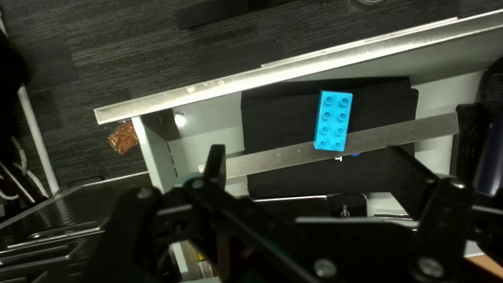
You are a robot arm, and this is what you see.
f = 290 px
Planning a pinch grasp on the light-blue studded brick seen at [333, 121]: how wide is it?
3.5 cm
Estimate the camera's range to the long metal strip seen at [401, 129].
34.1 cm
How far is the light-blue studded brick seen at [333, 121] from the long metal strip seen at [401, 129]?
9.0 cm
wondering how long the light-blue studded brick seen at [333, 121] is
6.6 cm
What depth would a depth sensor at the camera report for the light-blue studded brick seen at [333, 121]?
31.8 cm
